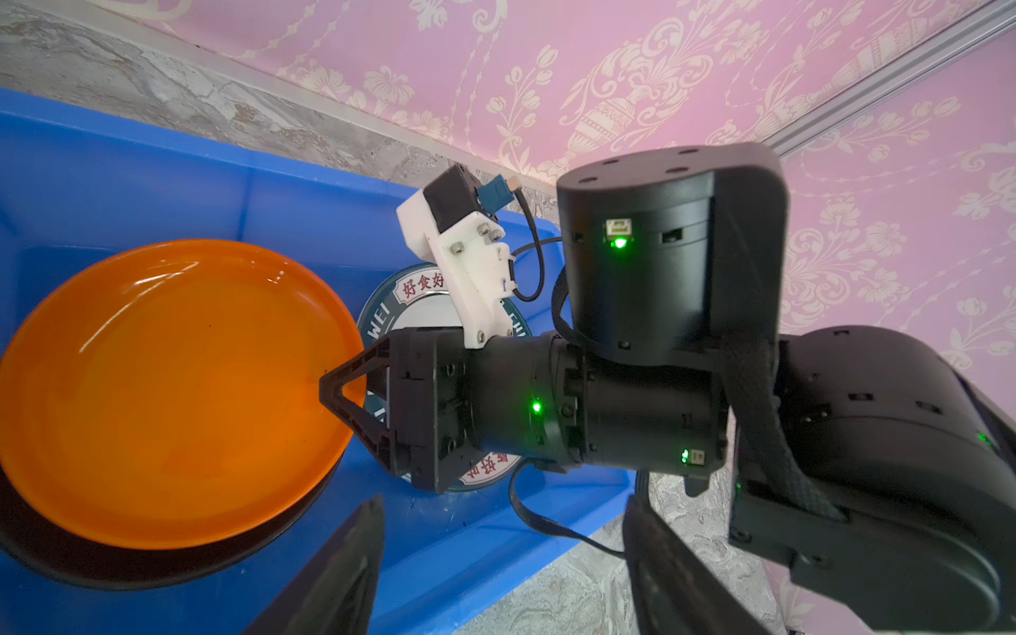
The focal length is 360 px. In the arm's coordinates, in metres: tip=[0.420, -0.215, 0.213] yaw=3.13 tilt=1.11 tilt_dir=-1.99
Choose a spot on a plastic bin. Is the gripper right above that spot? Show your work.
Plastic bin: at (107, 183)
Spot straight below the gripper: (310, 520)
Offset right in the image ≈ -0.138 m
Offset up in the image ≈ 0.134 m
Image right, in the arm's axes = (cos(yaw), sin(yaw)) = (cos(3.13), sin(3.13)) = (-1.000, 0.012)
Image up, in the arm's axes = (-sin(yaw), cos(yaw)) = (-0.012, -1.000)
Move = offset right · image right + offset up · image up = -0.138 · (-1.000, 0.012) + 0.134 · (-0.012, -1.000) = (0.136, -0.136) m
New position = tip + move = (0.420, -0.215) + (0.136, -0.136) = (0.556, -0.351) m
Distance to move = √(0.136² + (-0.136)²) = 0.192 m
Lined up (within 0.02 m)? 0.192 ≥ 0.02, so no
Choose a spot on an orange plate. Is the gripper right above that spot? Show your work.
Orange plate: at (171, 433)
Spot straight below the gripper: (310, 520)
Offset right in the image ≈ -0.080 m
Offset up in the image ≈ 0.037 m
Image right, in the arm's axes = (cos(yaw), sin(yaw)) = (cos(3.13), sin(3.13)) = (-1.000, 0.012)
Image up, in the arm's axes = (-sin(yaw), cos(yaw)) = (-0.012, -1.000)
Move = offset right · image right + offset up · image up = -0.080 · (-1.000, 0.012) + 0.037 · (-0.012, -1.000) = (0.080, -0.038) m
New position = tip + move = (0.420, -0.215) + (0.080, -0.038) = (0.500, -0.253) m
Distance to move = √(0.080² + (-0.038)²) = 0.089 m
Lined up (within 0.02 m)? 0.089 ≥ 0.02, so no
